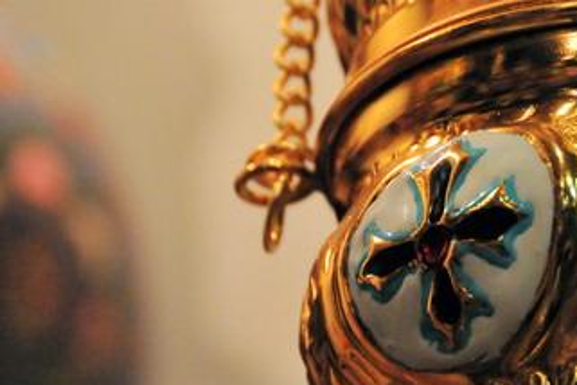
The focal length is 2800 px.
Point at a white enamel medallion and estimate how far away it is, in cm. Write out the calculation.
Pixel: (453, 252)
Edges: (392, 358), (520, 135)
Apparent size = √((520 - 392)² + (358 - 135)²) = 257 px
Physical size ≈ 3.0 cm
Distance = focal length × physical size / apparent size = 2800 × 3.0 / 257 = 32.7 cm
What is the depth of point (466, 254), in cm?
32.4
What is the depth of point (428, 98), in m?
0.35
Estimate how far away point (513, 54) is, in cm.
34.0
